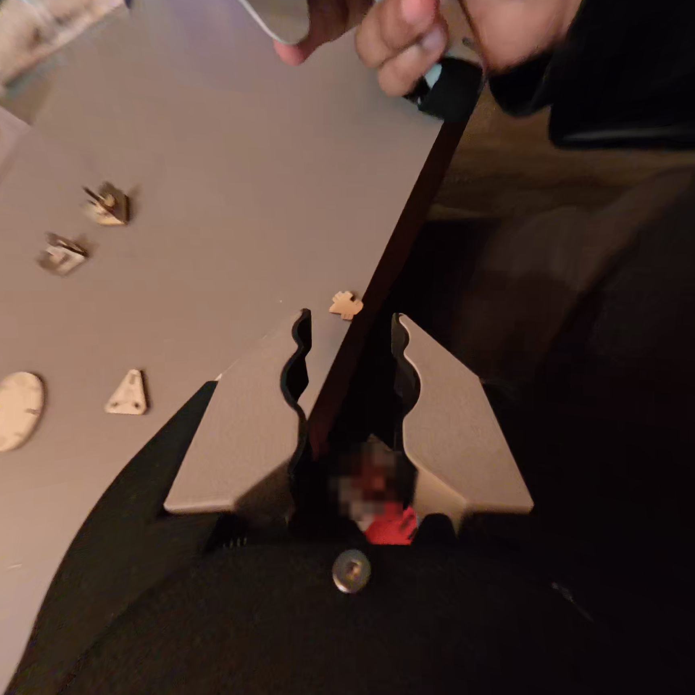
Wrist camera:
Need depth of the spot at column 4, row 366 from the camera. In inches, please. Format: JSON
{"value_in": 9.9}
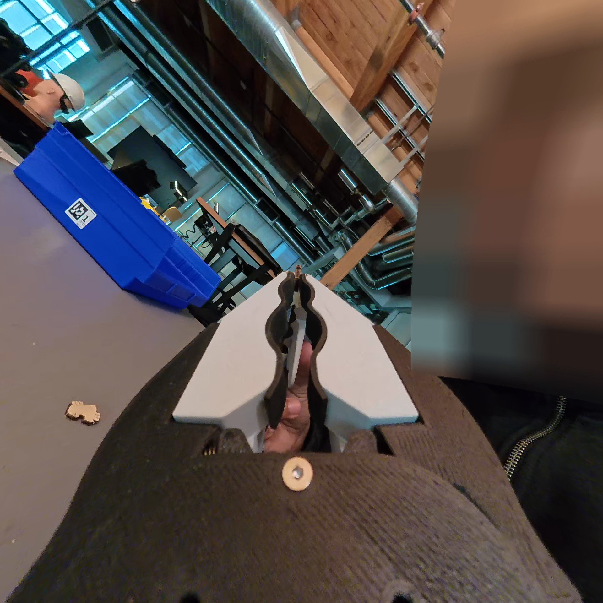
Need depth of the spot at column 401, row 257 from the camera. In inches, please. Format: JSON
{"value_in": 120.8}
